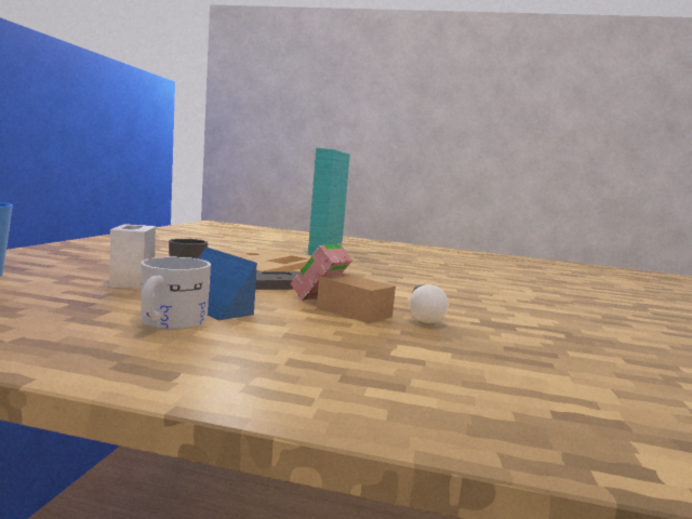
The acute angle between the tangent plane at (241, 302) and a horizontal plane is 90°.
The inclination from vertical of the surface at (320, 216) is 0°.
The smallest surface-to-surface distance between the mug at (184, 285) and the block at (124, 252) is 10 cm.
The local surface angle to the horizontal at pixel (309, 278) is 89°.
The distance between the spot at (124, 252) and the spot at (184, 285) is 18 cm.
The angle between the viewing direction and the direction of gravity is 80°.
